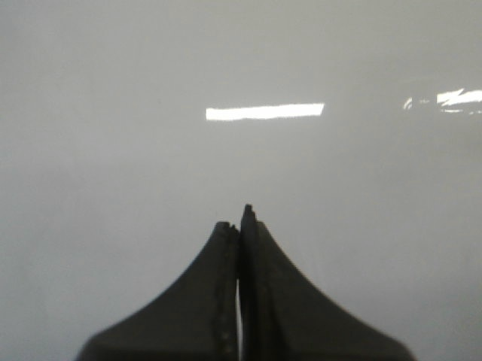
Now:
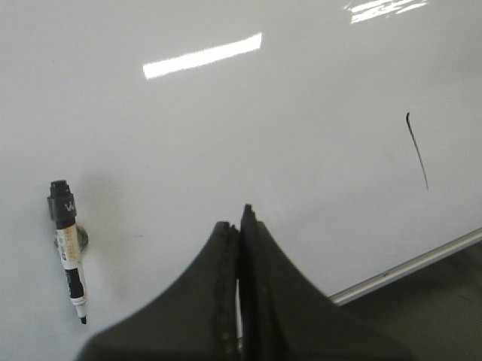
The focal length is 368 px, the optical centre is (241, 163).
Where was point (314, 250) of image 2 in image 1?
hidden
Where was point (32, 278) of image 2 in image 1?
[81, 302]
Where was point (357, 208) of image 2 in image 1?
[419, 307]
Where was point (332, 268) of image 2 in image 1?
out of view
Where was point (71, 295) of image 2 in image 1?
hidden
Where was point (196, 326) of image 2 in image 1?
on the gripper
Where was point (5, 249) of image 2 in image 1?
[65, 267]
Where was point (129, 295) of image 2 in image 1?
hidden
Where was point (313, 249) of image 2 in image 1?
hidden
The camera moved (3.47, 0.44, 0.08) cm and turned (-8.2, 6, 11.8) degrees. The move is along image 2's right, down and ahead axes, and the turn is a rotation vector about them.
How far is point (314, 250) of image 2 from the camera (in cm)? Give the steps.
Same point in image 1: hidden, so can't triangulate
Estimated depth: about 43.3 cm
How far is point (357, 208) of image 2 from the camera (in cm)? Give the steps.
Same point in image 1: (419, 307)
Lens distortion: small
Without the rotation = (419, 307) rotated by (8.2, -6, -11.8) degrees = (386, 213)
Shift in x = 386 - 357 = 29 px
Pixels from centre = 386 - 241 = 145 px
Depth = (focal length * move right - pixels from centre * move ahead) / shift = (368 * 3.47 - 145 * 0.08) / 29 = (1276.96 - 11.6) / 29 = 1265.36 / 29 = 43.6 cm
